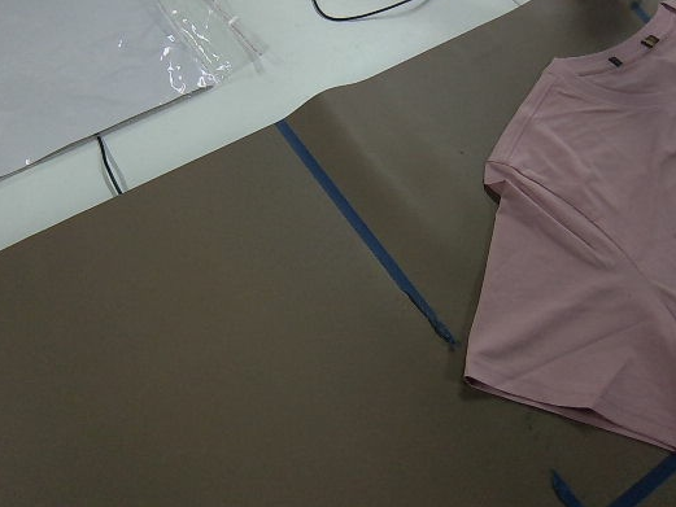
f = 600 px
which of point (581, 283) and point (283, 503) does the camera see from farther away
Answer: point (581, 283)
